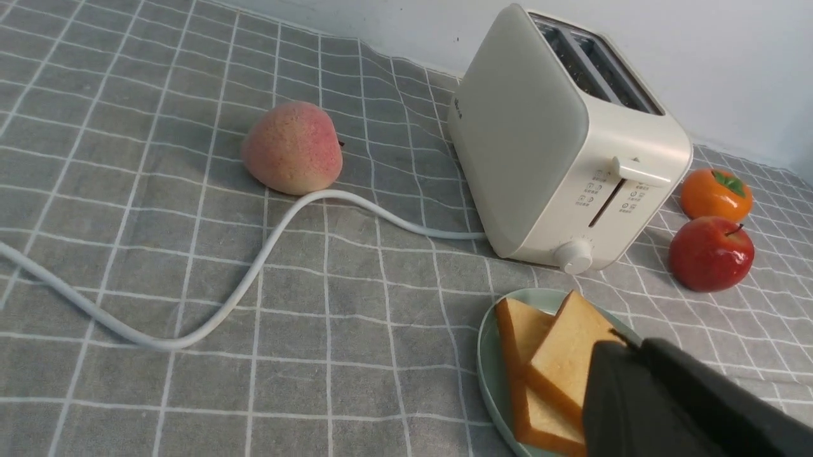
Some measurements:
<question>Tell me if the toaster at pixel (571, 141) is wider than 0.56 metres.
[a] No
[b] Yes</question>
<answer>a</answer>
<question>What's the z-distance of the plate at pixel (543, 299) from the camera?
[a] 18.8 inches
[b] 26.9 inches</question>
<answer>a</answer>
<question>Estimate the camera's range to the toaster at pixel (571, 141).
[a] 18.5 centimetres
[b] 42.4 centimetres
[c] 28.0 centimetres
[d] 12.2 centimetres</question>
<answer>b</answer>
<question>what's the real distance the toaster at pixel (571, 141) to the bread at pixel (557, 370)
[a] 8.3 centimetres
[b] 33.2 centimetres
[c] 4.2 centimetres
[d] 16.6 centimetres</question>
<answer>d</answer>
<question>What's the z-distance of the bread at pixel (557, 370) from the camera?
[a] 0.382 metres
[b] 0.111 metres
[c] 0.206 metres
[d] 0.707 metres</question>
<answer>a</answer>
